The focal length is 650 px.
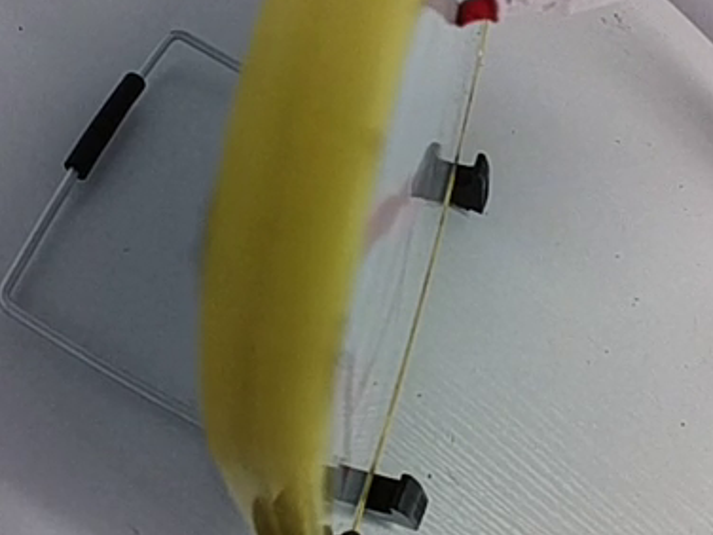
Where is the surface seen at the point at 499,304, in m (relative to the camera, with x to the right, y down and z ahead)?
(0.068, 0.018, 0.301)

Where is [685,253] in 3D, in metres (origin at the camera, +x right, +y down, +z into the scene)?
(0.215, -0.007, 0.386)

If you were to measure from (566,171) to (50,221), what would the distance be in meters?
0.281

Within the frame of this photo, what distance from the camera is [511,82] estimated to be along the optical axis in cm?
38.5

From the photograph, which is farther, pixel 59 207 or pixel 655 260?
pixel 655 260

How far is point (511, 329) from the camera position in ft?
0.975

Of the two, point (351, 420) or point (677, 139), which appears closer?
point (351, 420)

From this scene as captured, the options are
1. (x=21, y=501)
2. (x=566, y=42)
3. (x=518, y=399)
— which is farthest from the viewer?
(x=566, y=42)

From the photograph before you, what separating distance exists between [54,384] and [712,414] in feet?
1.116

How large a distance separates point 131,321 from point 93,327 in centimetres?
1.4

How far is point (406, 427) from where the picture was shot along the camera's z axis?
0.833 ft

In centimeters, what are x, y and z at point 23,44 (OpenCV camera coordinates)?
(-15.3, -10.2, 25.8)

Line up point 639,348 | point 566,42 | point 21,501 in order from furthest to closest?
point 566,42
point 639,348
point 21,501

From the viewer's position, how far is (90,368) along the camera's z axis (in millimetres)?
213

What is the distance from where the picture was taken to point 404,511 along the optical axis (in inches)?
8.36

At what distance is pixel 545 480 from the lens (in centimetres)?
26.9

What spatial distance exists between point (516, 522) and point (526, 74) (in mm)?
274

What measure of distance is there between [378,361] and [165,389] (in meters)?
0.086

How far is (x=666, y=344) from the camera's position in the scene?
34.0 cm

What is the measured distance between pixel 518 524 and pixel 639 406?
103 mm

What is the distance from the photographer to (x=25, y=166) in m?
0.235

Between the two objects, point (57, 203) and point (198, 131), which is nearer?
point (57, 203)

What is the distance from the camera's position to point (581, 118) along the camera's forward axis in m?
0.400
